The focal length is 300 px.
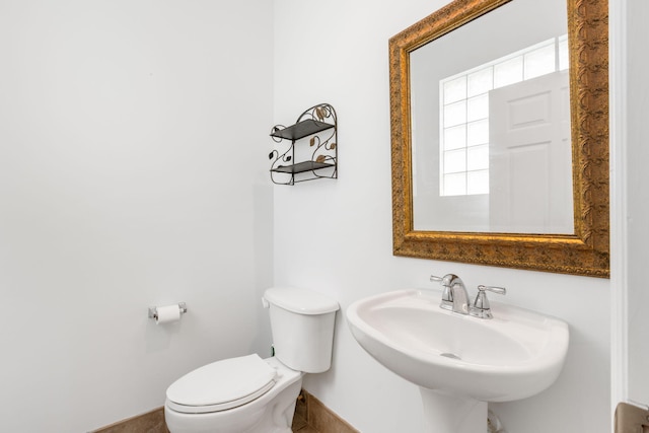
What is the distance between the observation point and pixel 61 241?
4.33 ft

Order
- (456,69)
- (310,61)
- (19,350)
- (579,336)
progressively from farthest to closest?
1. (310,61)
2. (19,350)
3. (456,69)
4. (579,336)

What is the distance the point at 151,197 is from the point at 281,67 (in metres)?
1.10

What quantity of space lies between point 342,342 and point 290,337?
0.25m

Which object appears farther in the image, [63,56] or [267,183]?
[267,183]

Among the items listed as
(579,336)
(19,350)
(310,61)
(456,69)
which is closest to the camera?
(579,336)

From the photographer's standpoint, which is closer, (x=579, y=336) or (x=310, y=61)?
(x=579, y=336)

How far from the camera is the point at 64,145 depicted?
1327 mm

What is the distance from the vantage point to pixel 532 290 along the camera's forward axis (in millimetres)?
861

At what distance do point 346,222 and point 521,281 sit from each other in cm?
74

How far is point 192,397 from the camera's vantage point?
46.5 inches

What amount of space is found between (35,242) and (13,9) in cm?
97

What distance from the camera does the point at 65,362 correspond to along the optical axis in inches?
52.3

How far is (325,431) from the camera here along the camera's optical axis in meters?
1.53

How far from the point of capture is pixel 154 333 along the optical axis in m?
1.53

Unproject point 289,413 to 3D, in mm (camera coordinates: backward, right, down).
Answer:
(-1479, -172, 969)

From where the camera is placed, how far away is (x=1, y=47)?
3.99 feet

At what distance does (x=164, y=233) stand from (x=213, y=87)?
86cm

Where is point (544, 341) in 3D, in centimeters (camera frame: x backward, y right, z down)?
(-73, 53, 30)

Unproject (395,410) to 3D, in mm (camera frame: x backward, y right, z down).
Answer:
(-1195, 285, 771)

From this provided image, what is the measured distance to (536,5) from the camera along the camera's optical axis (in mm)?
854

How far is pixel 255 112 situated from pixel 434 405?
1.73 meters

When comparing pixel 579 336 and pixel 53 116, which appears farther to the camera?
pixel 53 116
